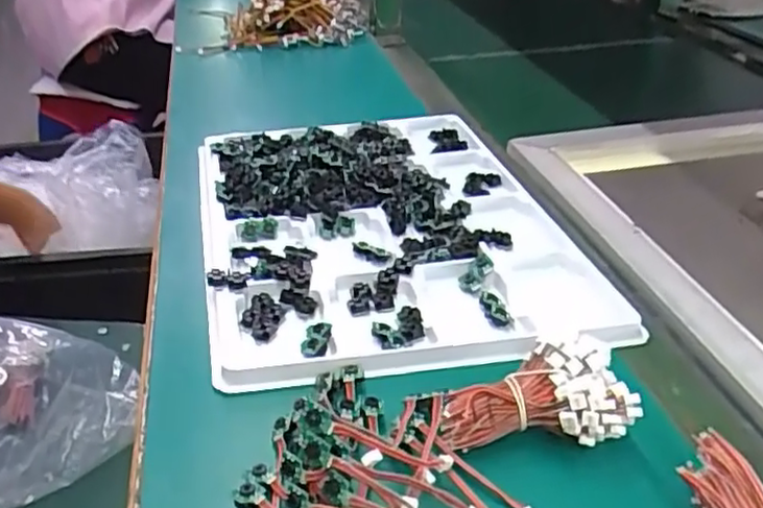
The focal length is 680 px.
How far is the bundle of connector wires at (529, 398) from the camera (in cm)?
37.8
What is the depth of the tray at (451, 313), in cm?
57.6
